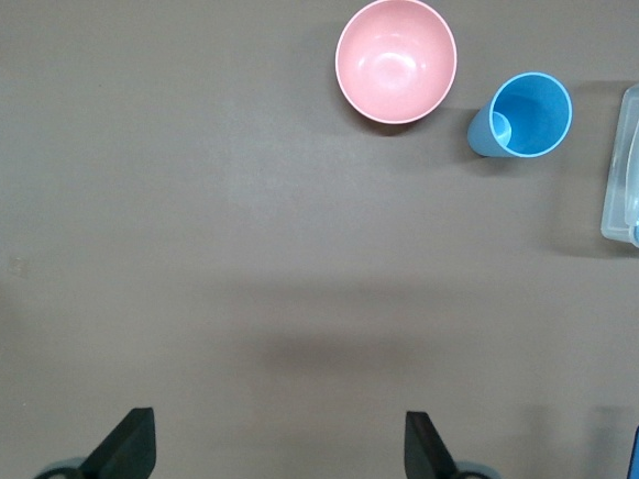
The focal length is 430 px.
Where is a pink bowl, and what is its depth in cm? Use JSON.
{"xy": [395, 52], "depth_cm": 50.8}
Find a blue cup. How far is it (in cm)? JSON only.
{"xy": [525, 121], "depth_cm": 49.8}
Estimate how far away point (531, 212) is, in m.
0.546
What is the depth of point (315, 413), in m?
0.585
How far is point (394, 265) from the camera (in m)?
0.557
